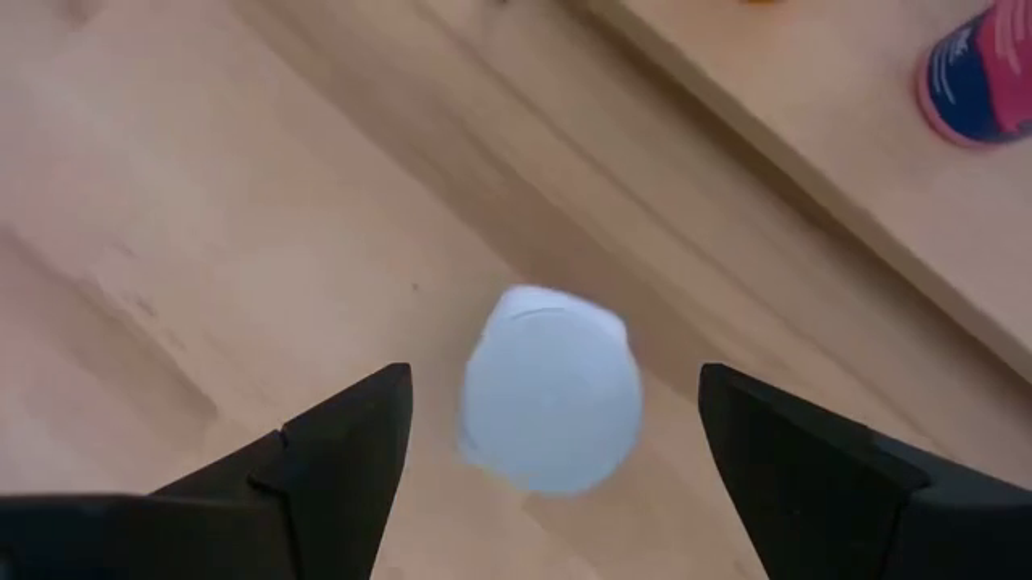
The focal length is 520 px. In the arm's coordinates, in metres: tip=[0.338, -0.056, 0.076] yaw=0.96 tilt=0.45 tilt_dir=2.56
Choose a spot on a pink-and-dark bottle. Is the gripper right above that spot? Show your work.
Pink-and-dark bottle: pixel (977, 73)
Going straight down, the gripper lands at: (561, 382)
Error right in the image ≈ 0.112 m
Error up in the image ≈ 0.079 m
Image right, in the arm's axes = (cos(yaw), sin(yaw)) = (cos(0.96), sin(0.96)) = (0.574, 0.819)
Image up, in the arm's axes = (-sin(yaw), cos(yaw)) = (-0.819, 0.574)
Move = error right * image right + error up * image up = 0.112 * (0.574, 0.819) + 0.079 * (-0.819, 0.574) = (0.000, 0.137) m
Target = tip + move = (0.338, -0.056) + (0.000, 0.137) = (0.338, 0.081) m
Length of the move = sqrt(0.000^2 + 0.137^2) = 0.137 m
Lined up (within 0.02 m)? 0.137 >= 0.02, so no
